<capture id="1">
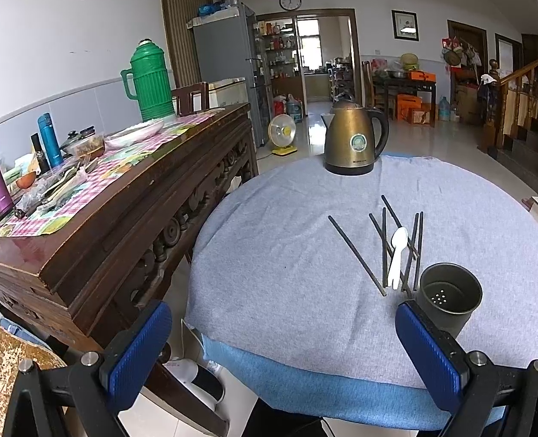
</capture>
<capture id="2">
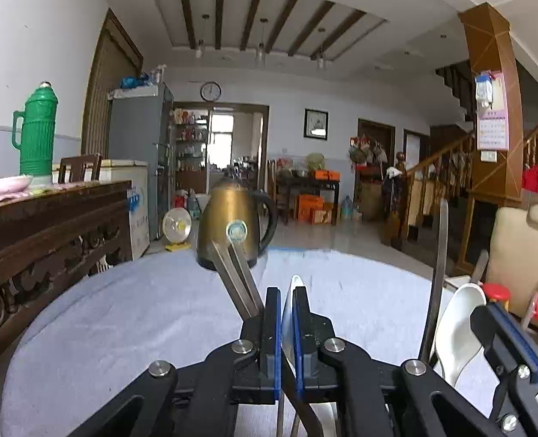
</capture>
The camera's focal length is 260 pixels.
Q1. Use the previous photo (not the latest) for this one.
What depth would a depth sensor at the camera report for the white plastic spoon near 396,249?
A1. 42.9 cm

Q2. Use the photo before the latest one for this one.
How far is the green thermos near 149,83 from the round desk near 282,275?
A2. 74.6 cm

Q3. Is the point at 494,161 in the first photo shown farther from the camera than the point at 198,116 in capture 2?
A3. no

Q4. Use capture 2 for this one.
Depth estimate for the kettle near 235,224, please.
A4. 59.8 cm

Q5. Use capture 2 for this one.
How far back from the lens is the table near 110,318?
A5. 35.6 cm

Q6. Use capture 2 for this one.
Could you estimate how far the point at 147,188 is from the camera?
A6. 249.5 cm

